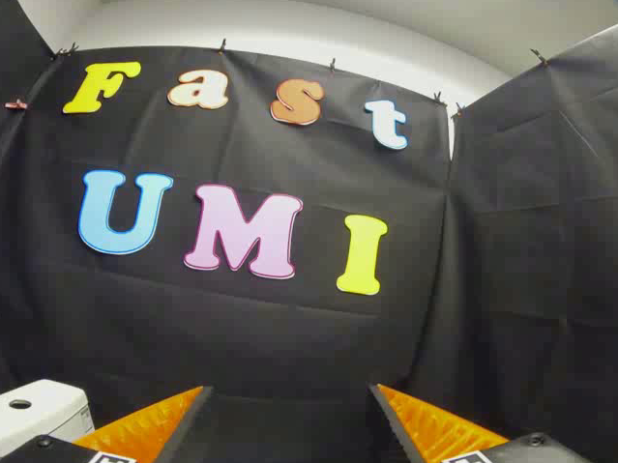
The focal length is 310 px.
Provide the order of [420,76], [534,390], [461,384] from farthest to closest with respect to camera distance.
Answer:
[420,76] > [461,384] > [534,390]

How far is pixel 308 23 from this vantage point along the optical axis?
1473 mm

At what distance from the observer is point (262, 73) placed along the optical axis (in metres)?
1.087

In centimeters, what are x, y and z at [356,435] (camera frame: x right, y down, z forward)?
(19.9, 91.3, 96.1)

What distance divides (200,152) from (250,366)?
32.68 inches

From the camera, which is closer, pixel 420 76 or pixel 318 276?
pixel 318 276

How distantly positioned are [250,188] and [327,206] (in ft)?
0.855

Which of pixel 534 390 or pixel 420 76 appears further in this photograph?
pixel 420 76

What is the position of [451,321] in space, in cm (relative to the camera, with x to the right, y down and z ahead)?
(50.1, 35.0, 96.5)

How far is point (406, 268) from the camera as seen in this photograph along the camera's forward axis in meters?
1.063

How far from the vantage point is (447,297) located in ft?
3.317

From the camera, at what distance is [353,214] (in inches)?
41.58

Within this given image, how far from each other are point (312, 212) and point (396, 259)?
1.137ft

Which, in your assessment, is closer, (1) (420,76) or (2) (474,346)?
(2) (474,346)

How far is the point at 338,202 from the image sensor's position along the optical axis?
1.051m

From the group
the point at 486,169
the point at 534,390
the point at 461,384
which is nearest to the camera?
the point at 534,390

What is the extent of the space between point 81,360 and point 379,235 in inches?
45.71

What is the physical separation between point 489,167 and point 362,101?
22.94 inches

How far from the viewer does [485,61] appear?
1806 mm

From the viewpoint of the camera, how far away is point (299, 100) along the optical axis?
3.604ft

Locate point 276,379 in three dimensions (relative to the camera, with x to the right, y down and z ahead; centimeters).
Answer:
(-10.5, 55.5, 91.2)

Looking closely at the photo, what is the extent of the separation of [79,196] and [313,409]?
1.182 metres

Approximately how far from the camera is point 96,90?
0.896m
